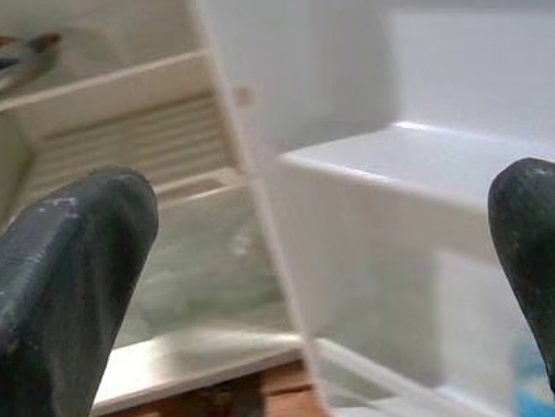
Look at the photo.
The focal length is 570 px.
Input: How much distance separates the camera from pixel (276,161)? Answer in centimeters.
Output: Approximately 47.5 cm.
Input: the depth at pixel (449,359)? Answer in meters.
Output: I'd say 0.589 m.
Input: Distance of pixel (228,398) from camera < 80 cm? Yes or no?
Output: no
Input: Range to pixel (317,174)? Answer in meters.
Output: Somewhere near 0.489 m.
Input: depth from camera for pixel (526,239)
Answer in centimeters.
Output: The camera is 8.6 cm from pixel (526,239).
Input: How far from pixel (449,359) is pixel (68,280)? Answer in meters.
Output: 0.575 m or so.
